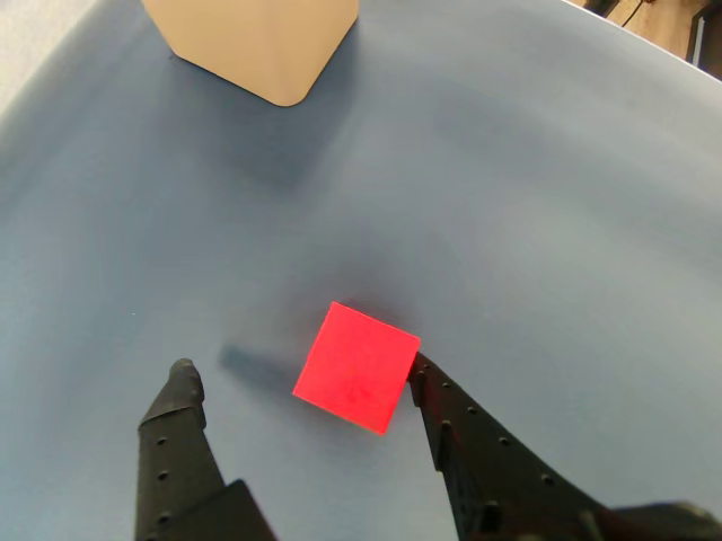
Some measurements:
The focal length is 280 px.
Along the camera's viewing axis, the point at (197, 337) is 13.4 cm out.
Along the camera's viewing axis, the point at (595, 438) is 12.9 cm out.
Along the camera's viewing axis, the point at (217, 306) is 13.6 cm out.
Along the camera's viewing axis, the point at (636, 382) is 13.3 cm out.
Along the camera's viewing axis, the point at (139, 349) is 13.4 cm out.
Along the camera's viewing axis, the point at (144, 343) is 13.4 cm out.
